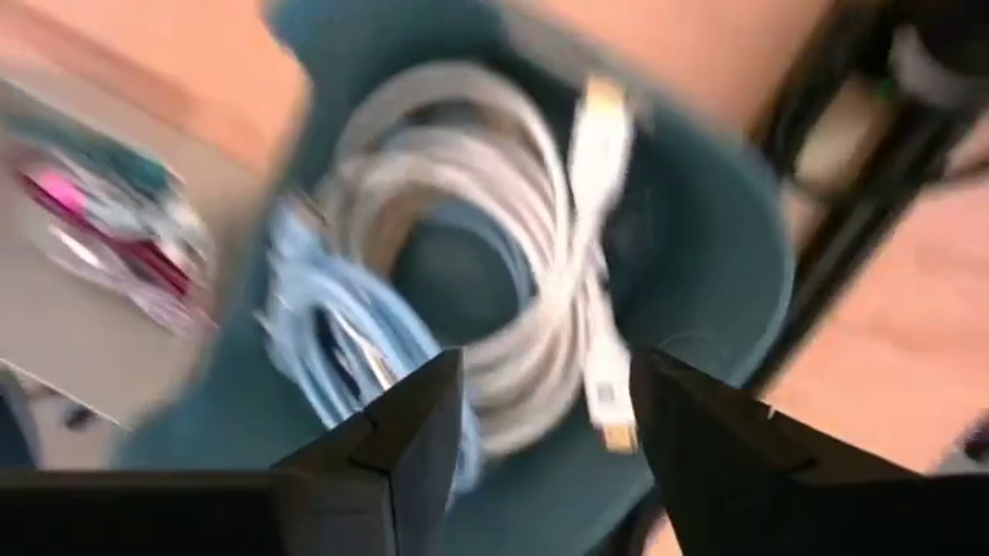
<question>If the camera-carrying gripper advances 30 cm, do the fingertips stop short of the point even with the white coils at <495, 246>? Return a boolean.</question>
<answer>False</answer>
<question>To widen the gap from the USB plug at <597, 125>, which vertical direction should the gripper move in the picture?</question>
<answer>Down</answer>
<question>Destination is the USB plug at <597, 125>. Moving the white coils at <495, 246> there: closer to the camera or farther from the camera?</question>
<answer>Closer</answer>
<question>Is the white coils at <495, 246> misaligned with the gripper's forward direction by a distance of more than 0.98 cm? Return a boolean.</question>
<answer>True</answer>
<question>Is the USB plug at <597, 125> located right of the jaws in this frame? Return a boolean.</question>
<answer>True</answer>
